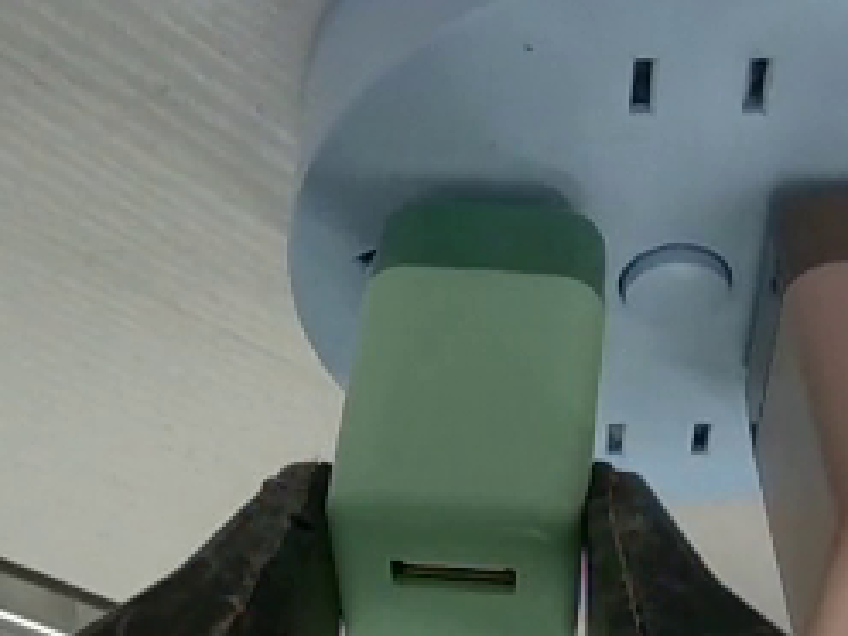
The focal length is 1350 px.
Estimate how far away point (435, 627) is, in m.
0.144
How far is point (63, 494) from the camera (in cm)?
26.3
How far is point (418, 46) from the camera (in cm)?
14.7
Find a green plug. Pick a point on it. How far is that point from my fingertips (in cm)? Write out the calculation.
Where the fingertips would meet: pixel (466, 499), depth ≈ 14.9 cm
Green plug: pixel (477, 377), depth ≈ 14.3 cm
Forward = object depth − fingertip depth = 14.3 − 14.9 = -0.6 cm
Right of the fingertips ≈ 0.1 cm
Down from the fingertips ≈ -1.4 cm
Total distance = √(forward² + right² + down²) = √((-0.6)² + 0.1² + (-1.4)²) = 1.5 cm
